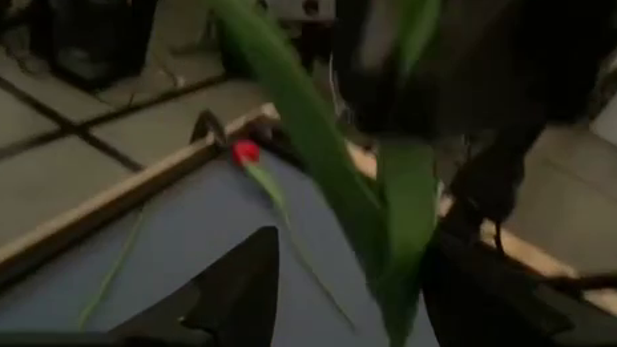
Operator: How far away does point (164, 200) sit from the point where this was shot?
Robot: about 0.520 m
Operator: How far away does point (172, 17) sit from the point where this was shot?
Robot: about 3.664 m
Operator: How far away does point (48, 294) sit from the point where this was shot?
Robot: about 0.366 m
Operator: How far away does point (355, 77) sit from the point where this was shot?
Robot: about 0.069 m
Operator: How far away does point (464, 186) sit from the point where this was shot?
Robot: about 0.619 m
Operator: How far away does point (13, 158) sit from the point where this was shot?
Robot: about 1.680 m
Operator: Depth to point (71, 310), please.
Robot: about 0.361 m
